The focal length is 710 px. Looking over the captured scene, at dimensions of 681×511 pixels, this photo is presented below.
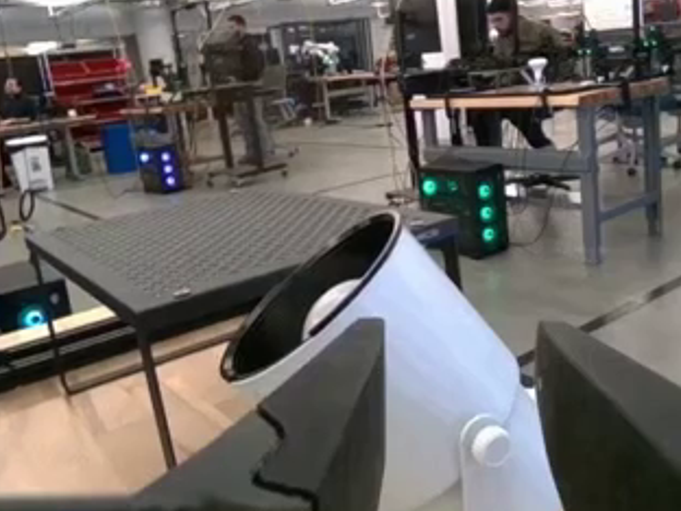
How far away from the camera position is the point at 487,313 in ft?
9.42

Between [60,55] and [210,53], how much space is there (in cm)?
99.0

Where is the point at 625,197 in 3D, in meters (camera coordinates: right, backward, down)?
(1.516, -3.643, -0.308)

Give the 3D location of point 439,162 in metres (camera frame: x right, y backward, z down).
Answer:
(0.537, -3.752, -0.498)

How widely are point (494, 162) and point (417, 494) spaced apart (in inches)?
132.24

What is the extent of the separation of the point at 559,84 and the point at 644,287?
3.558 feet

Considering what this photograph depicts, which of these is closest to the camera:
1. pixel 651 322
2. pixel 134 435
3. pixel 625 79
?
pixel 134 435

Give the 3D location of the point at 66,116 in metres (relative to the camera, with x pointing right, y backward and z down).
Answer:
(-1.854, -4.983, -0.952)

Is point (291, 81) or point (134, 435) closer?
point (134, 435)

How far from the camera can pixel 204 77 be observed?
17.056 ft

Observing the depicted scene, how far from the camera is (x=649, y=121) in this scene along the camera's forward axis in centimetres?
338.4

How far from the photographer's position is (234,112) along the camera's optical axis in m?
5.31

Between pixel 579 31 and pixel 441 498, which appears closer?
pixel 441 498

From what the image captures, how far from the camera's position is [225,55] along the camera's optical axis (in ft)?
16.78

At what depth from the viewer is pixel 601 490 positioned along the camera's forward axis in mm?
81

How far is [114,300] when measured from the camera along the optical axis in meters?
0.42

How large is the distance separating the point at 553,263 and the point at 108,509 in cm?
348.5

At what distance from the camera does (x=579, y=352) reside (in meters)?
0.09

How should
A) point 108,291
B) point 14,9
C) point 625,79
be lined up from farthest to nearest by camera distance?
point 14,9 > point 625,79 > point 108,291

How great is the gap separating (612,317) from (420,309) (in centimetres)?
257.4

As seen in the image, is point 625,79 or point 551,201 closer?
point 625,79

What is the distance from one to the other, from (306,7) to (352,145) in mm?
1104

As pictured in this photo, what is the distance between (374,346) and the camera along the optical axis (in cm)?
9.3
